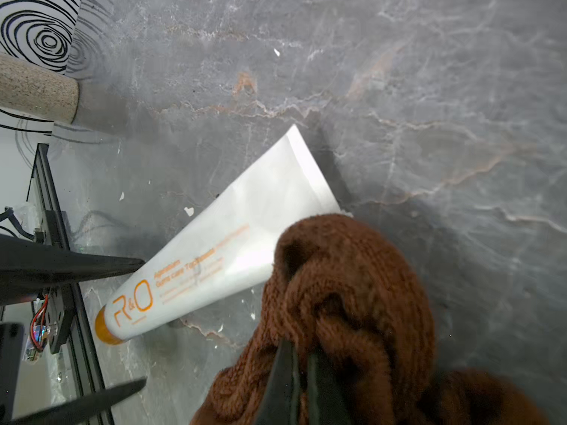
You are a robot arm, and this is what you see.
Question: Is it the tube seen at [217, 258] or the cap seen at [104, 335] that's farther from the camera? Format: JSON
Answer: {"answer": "cap"}

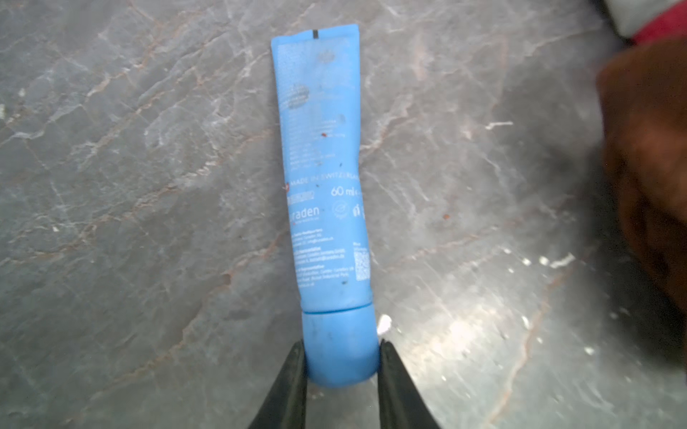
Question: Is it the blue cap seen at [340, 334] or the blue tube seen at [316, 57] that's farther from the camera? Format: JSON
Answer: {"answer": "blue tube"}

